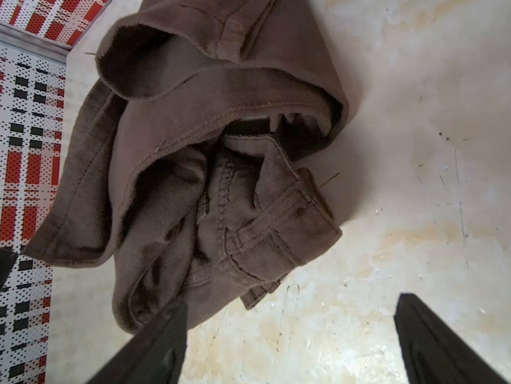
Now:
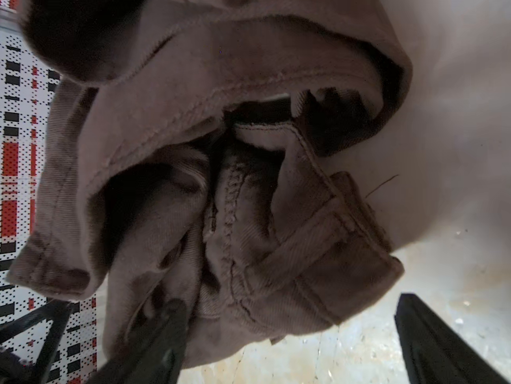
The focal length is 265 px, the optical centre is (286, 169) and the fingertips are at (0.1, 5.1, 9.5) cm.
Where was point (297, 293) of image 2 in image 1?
[273, 243]
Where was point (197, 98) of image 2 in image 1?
[219, 113]
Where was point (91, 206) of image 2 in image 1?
[136, 180]
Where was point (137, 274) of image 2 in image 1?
[148, 243]
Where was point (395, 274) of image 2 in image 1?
[335, 231]
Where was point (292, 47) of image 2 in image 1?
[276, 87]
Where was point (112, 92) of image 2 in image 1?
[147, 105]
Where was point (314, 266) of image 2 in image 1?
[284, 223]
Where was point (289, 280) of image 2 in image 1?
[268, 234]
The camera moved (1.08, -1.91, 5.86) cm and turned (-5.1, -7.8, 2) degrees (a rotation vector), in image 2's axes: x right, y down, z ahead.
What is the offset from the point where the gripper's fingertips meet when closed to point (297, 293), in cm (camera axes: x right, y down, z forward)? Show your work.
Match in image 1: (273, 243)
Lens distortion: small
With the camera's turn undone = (273, 243) rotated by (5.1, 7.8, -2) degrees = (311, 218)
Shift in y = 218 − 293 = -75 px
Pixels from centre = 218 − 169 = 49 px
Depth = (focal length × move down − pixels from centre × move ahead) ÷ shift = (265 × (-1.91) − 49 × 5.86) ÷ (-75) = (-506.15 − 287.14) ÷ (-75) = -793.29 ÷ (-75) = 10.6 cm
Right of the camera ≈ 0.4 cm
Down from the camera ≈ 4.6 cm
From the fingertips = (right, down, depth) − fingertips = (0.4, 4.6, 10.6) − (0.1, 5.1, 9.5) = (0.3, -0.5, 1.1) cm
Between the fingers? maybe
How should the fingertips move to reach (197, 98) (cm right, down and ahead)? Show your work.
Match in image 1: (219, 113)
Lens distortion: small
With the camera's turn undone = (219, 113) rotated by (5.1, 7.8, -2) degrees = (253, 91)
Shift in x = 253 − 197 = 56 px
Pixels from centre = 253 − 286 = -33 px
Depth = (focal length × move right − pixels from centre × move ahead) ÷ shift = (265 × 1.08 − (-33) × 5.86) ÷ 56 = (286.2 − (-193.38)) ÷ 56 = 479.58 ÷ 56 = 8.6 cm
Right of the camera ≈ -2.9 cm
Down from the camera ≈ -2.1 cm
From the fingertips = (right, down, depth) − fingertips = (-2.9, -2.1, 8.6) − (0.1, 5.1, 9.5) = (-3.0, -7.2, -0.9) cm
Between the fingers? no
